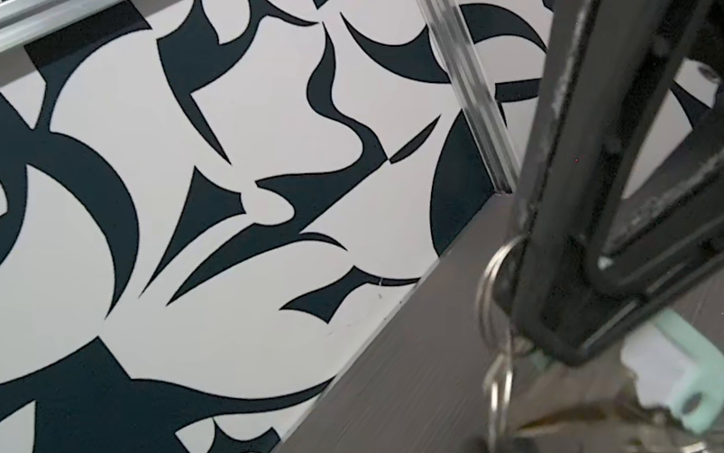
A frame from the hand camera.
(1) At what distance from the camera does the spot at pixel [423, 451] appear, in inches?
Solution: 20.9 in
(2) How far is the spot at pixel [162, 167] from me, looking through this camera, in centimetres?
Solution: 59.8 cm
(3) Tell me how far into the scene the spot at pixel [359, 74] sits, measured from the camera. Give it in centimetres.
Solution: 71.7 cm
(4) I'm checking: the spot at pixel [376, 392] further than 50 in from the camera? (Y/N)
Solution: N
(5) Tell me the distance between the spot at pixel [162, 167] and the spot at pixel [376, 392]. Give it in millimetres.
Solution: 281 mm
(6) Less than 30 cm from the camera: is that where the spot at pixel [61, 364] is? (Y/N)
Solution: N
